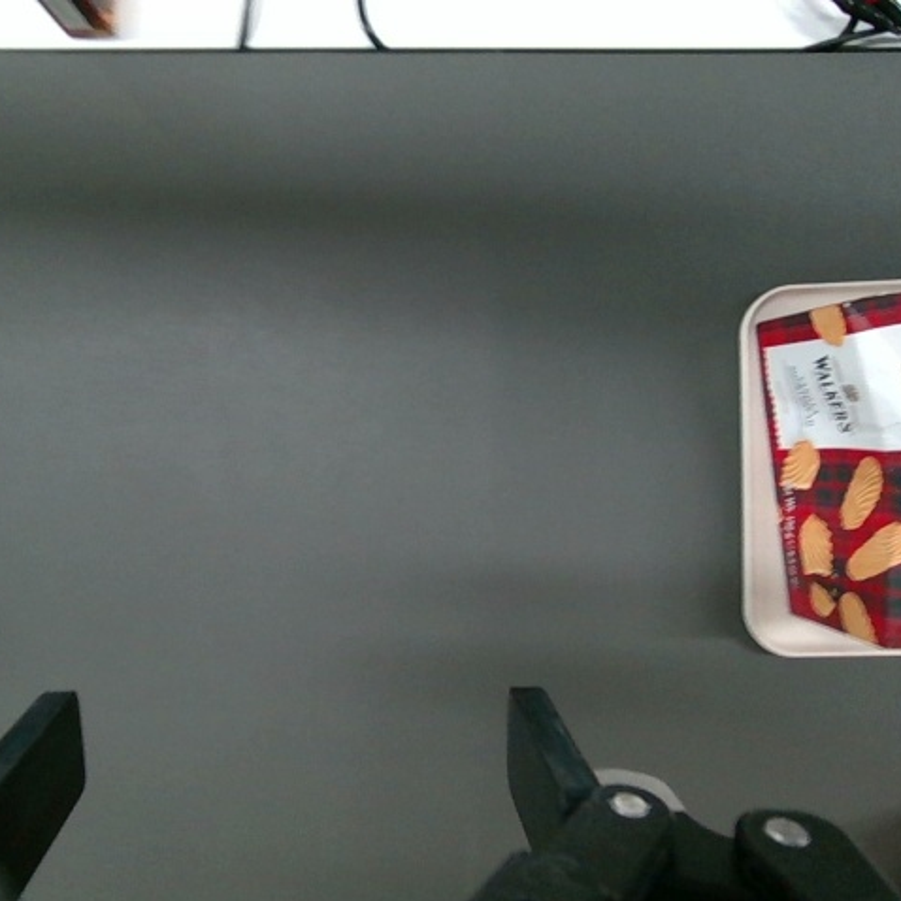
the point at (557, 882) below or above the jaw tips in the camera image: Below.
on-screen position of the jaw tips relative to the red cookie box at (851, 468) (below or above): Below.
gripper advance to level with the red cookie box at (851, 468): 11.7 inches.
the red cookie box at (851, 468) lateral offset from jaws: 13.2 inches right.
